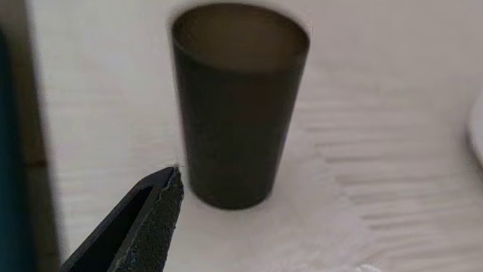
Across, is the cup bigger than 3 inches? nope
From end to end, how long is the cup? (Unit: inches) 5.0 inches
